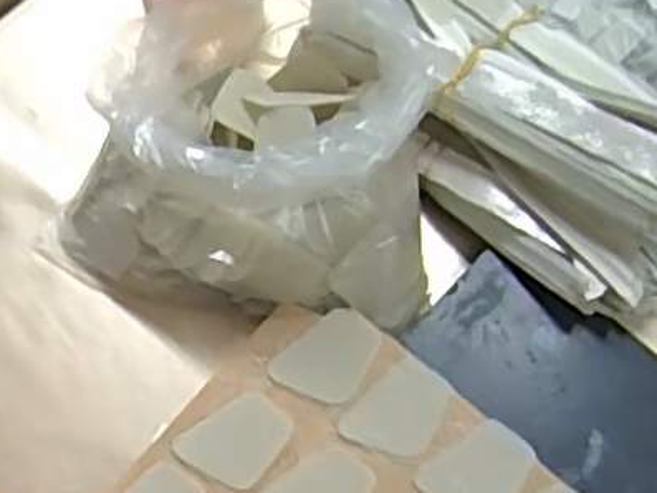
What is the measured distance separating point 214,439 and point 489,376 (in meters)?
0.132

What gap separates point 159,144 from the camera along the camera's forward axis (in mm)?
408

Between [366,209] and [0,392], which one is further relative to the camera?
[0,392]

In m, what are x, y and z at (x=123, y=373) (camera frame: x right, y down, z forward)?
(-0.102, 0.063, 0.464)

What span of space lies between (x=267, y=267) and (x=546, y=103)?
145 millimetres

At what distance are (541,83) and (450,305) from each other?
0.112 m

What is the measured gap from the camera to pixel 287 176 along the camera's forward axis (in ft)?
1.244

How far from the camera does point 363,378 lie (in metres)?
0.439

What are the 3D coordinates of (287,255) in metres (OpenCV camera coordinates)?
(-0.019, 0.004, 0.428)

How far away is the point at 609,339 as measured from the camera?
0.456 meters

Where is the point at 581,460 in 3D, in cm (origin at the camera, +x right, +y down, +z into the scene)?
(11.4, 9.6, 43.1)

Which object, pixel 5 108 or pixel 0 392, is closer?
pixel 0 392

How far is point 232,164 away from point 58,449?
17.7 cm

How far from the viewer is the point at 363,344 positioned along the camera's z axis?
44.3cm

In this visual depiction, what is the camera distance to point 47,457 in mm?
456

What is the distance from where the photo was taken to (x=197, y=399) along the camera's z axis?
0.444 metres

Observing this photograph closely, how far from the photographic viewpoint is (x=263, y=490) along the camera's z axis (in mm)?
426

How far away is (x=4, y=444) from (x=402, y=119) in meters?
0.252

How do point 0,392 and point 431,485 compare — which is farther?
point 0,392

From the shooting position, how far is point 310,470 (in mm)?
428

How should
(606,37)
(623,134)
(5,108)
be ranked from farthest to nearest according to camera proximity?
1. (5,108)
2. (606,37)
3. (623,134)

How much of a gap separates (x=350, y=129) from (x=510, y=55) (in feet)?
0.350

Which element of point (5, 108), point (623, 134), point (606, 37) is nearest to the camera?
point (623, 134)
